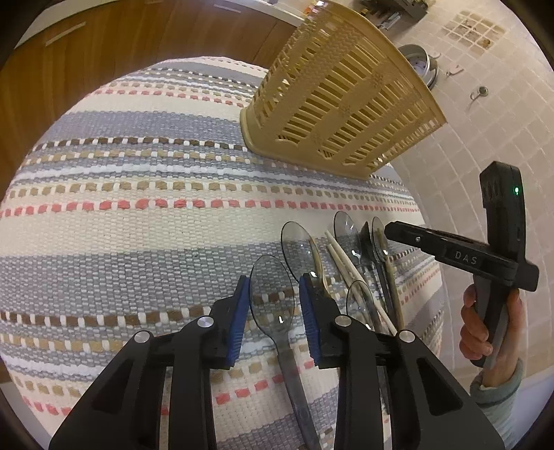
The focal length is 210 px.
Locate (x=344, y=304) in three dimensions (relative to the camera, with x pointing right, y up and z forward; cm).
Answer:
(5.7, -6.3, 16.7)

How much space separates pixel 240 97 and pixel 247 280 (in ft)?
0.675

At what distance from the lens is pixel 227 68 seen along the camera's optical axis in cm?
22.8

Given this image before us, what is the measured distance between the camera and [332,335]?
0.072 meters

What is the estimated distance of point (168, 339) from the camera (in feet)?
0.227

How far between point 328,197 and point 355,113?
0.294ft

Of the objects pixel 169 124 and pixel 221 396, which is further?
pixel 169 124

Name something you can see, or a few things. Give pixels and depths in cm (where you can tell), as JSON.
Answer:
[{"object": "pale sleeve", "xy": [499, 391]}, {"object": "round metal container", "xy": [421, 64]}, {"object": "beige slotted plastic utensil basket", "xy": [339, 104], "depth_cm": 14.1}, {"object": "striped woven mat", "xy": [139, 208], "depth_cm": 11.3}]

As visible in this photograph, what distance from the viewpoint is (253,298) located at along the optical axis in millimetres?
131

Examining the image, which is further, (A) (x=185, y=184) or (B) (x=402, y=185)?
(B) (x=402, y=185)

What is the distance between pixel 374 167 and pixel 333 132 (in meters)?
0.111

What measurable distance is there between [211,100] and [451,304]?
0.660 meters

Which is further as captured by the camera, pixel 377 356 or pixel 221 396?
pixel 221 396

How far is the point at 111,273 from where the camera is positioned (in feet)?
0.297

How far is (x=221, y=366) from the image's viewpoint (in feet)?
0.213

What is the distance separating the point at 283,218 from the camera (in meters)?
0.169

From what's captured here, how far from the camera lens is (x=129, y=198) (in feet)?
0.365

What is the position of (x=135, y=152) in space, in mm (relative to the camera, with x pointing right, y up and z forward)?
(-103, 56, 123)
